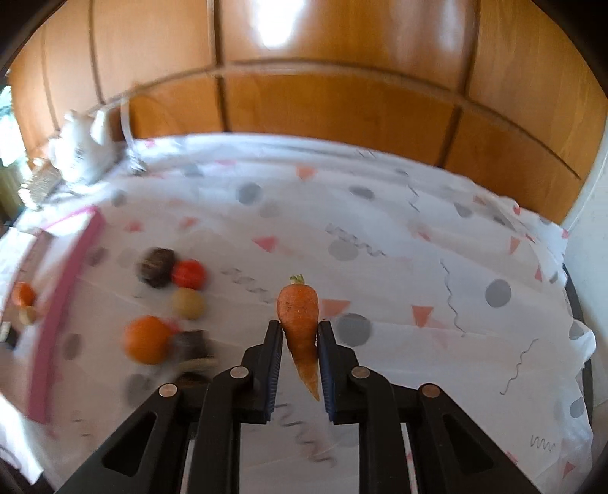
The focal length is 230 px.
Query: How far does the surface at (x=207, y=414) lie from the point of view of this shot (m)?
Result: Depth: 0.053 m.
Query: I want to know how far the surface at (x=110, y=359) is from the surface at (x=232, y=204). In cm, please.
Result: That's roughly 22.1 cm.
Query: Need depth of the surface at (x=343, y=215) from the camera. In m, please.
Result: That's 0.260 m.
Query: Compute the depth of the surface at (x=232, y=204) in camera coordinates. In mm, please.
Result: I'd estimate 273 mm.
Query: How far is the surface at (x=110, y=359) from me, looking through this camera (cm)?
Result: Depth: 14.6 cm.
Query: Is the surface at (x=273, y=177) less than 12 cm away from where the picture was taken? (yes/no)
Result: no
